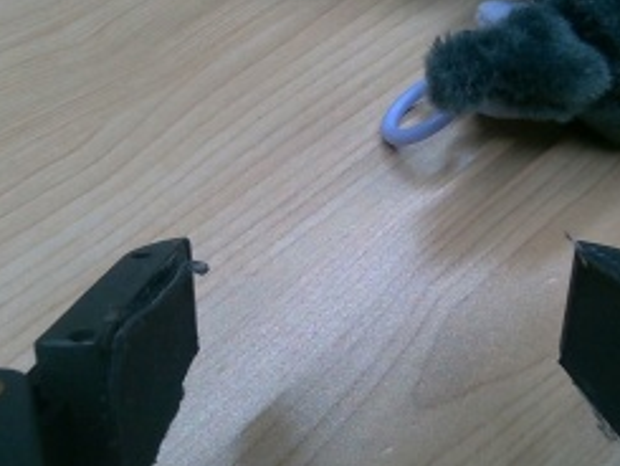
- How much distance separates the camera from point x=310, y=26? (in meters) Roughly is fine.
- 0.20 meters
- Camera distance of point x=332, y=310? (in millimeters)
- 132 millimeters
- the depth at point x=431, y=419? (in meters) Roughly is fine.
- 0.11 meters
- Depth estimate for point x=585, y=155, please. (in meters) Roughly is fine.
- 0.15 meters
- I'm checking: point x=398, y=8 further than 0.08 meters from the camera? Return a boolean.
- true
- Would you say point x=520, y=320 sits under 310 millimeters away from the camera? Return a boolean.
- true
